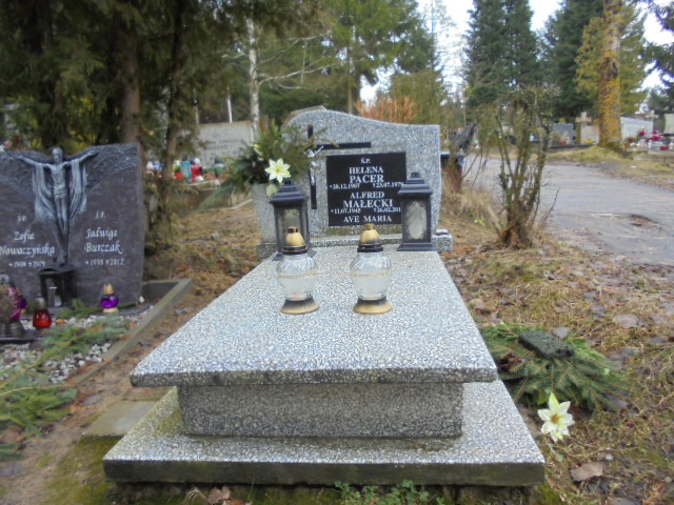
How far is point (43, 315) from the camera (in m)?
2.294
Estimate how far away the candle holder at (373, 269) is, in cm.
154.7
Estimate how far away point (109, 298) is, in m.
2.508
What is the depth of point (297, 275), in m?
1.538
